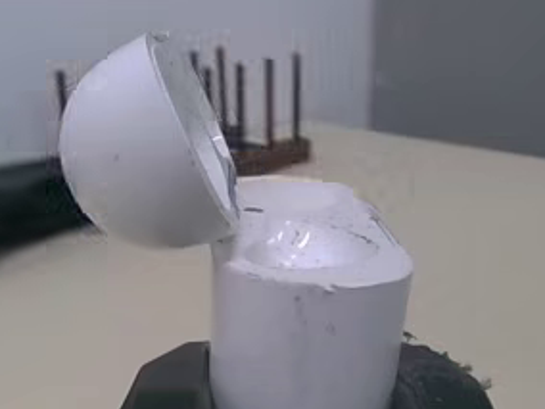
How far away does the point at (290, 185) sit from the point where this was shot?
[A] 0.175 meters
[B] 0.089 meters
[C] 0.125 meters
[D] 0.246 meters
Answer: B
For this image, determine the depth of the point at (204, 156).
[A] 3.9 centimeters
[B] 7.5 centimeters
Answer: B
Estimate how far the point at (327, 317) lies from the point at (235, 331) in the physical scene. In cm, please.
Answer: 1.0 centimeters
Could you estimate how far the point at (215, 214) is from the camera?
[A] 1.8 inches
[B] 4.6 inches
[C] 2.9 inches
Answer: C
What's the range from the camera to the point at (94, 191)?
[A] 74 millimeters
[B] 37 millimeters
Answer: A
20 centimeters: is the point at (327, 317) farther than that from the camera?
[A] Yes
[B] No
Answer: B
